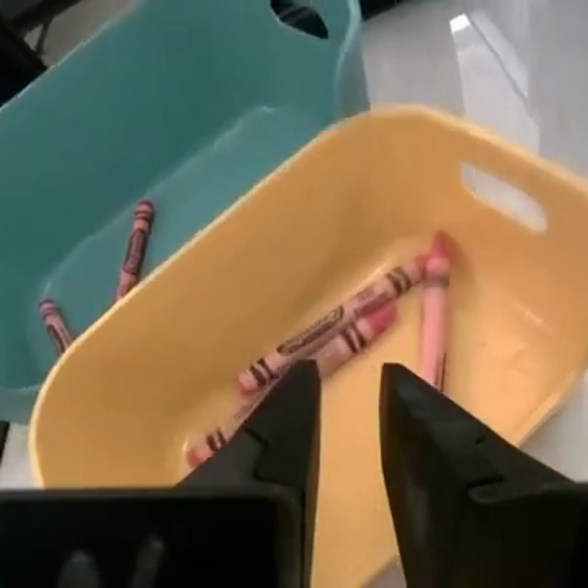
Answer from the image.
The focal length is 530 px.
Query: For the yellow tray seen at x=348, y=211, the stationary target, which direction must the reddish crayon seen at x=440, y=262 be moved horizontally in the image?
(1) left
(2) right
Result: 1
Query: Express, in the camera's frame, the shift needed to bring the yellow tray seen at x=348, y=211 to the location of the pink crayon seen at x=381, y=293: left/right, up/down, forward/back.
(1) right 12 mm / up 30 mm / back 0 mm
(2) right 12 mm / down 30 mm / back 0 mm
Result: 2
